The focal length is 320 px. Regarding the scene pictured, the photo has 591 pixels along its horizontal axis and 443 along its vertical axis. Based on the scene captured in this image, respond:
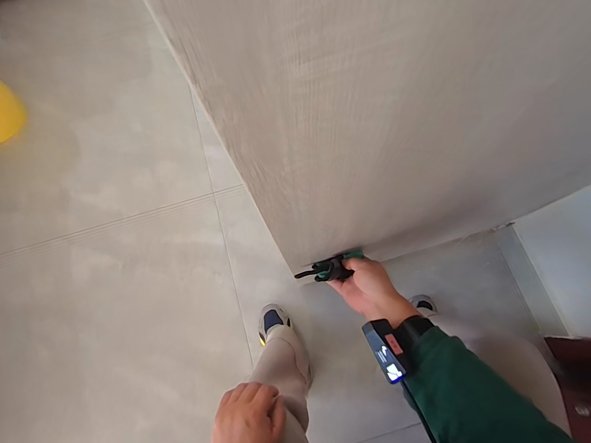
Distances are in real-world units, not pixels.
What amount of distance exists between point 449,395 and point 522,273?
2.215 feet

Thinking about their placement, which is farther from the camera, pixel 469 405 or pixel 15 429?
pixel 15 429

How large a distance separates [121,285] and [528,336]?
3.761 feet

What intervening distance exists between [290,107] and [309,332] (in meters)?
0.626

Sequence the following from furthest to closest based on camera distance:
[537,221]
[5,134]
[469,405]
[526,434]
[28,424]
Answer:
1. [5,134]
2. [28,424]
3. [537,221]
4. [469,405]
5. [526,434]

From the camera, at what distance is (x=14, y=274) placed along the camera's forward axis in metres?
0.914

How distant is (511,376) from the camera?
0.452 m

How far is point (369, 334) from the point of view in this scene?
38.9 cm

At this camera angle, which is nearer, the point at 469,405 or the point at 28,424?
the point at 469,405

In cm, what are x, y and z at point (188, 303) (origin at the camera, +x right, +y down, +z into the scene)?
(-30.7, 23.6, 90.5)

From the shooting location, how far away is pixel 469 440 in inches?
12.57

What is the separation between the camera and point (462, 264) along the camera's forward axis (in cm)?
90.0

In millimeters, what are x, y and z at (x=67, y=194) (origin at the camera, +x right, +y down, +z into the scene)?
(-738, -88, 1022)

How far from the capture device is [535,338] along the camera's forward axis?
33.46 inches

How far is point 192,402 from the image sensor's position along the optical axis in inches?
32.52

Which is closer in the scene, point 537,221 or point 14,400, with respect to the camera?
point 537,221

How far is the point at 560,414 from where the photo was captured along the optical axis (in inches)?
16.43

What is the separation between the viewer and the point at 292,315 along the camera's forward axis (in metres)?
0.904

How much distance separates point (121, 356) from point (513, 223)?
1116 mm

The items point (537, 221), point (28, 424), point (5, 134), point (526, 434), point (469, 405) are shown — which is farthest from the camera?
point (5, 134)

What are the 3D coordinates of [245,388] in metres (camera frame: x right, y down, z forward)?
(-0.070, 0.236, 0.444)

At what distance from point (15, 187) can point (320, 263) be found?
3.549ft

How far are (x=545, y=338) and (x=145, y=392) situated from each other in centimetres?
106.3
